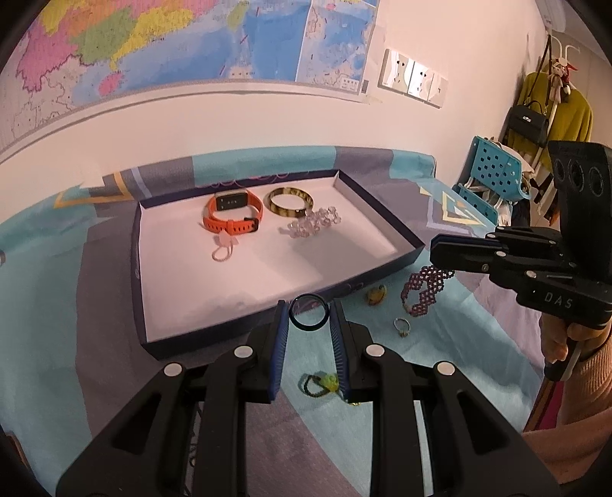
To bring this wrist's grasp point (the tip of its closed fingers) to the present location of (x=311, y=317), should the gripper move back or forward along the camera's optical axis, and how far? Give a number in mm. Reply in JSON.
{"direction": "forward", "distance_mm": 69}

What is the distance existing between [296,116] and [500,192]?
31.34 inches

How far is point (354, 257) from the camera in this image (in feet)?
0.86

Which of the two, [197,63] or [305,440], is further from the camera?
[197,63]

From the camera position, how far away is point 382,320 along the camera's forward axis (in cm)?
20.8

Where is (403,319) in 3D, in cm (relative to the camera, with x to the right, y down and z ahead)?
(9.5, 7.1, 21.1)

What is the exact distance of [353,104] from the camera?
14.95 inches

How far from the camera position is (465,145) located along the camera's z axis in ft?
2.17

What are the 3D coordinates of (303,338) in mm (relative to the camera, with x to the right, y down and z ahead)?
(-4, 76, 183)

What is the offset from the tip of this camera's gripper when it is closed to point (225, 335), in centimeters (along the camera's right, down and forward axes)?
(-6.1, 3.3, 3.1)

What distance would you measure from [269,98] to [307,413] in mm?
389

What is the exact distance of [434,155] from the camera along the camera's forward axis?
60.4 centimetres

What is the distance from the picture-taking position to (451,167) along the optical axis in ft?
2.32

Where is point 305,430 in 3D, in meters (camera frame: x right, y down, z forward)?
(-0.001, 0.128, 0.128)

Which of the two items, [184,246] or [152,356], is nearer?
[152,356]

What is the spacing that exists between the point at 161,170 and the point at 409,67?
50.8cm

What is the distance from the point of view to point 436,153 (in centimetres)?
60.5

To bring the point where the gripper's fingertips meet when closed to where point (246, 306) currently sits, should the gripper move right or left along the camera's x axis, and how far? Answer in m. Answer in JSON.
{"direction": "left", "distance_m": 0.053}

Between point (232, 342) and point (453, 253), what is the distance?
0.17 m

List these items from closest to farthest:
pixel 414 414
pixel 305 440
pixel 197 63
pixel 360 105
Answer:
pixel 414 414 → pixel 305 440 → pixel 197 63 → pixel 360 105

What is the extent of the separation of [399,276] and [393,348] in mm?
93

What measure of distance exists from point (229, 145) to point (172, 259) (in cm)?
20.4

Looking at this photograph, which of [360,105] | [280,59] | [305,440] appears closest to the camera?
[305,440]

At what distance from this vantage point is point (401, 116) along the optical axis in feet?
1.48

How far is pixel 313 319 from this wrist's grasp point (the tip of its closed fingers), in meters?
0.07

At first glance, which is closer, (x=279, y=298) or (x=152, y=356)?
(x=152, y=356)

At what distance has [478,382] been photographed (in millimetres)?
160
